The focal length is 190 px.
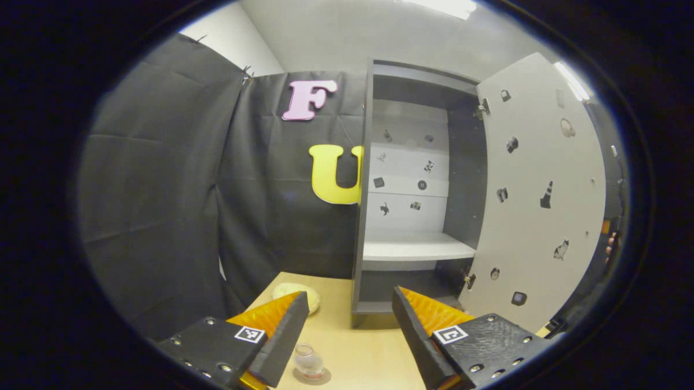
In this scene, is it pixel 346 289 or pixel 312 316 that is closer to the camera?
pixel 312 316

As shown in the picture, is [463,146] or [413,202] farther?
[413,202]

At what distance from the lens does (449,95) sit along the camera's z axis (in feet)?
1.61

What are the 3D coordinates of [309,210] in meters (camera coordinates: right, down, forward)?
(-0.177, 0.085, 0.858)

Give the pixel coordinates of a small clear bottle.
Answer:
[309, 361]

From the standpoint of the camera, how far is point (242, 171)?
81.3cm

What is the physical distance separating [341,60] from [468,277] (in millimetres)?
2628

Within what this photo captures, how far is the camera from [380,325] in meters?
0.51

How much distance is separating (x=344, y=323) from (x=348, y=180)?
695 millimetres

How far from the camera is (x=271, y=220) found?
856 millimetres

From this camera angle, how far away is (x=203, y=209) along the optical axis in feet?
2.24

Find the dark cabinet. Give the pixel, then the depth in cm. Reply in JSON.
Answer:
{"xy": [415, 187], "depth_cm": 73.5}

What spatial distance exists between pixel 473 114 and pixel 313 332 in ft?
3.34

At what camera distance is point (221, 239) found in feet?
2.54

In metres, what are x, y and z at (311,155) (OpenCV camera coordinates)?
(-0.170, -0.216, 0.868)

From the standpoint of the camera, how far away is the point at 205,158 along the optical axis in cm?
68.8

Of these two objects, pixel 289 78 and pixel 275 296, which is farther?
pixel 289 78

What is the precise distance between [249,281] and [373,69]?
121.8cm

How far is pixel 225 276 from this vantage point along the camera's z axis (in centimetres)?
79.0
